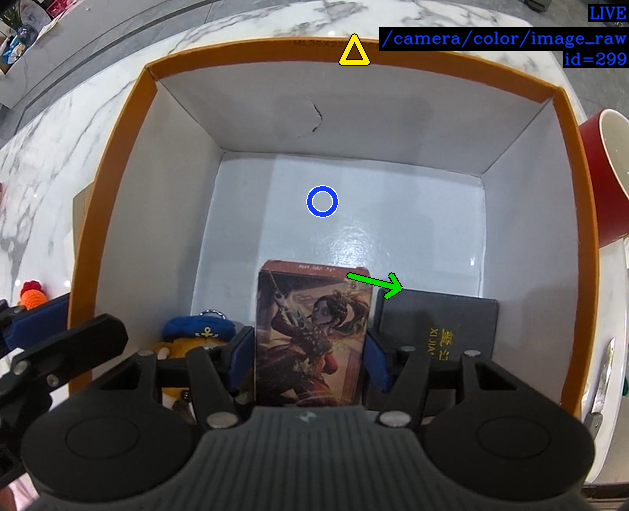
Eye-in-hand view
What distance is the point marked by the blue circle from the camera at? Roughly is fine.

19 cm

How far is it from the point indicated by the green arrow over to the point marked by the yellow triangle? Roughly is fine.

13 cm

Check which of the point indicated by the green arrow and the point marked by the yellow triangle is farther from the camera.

The point indicated by the green arrow

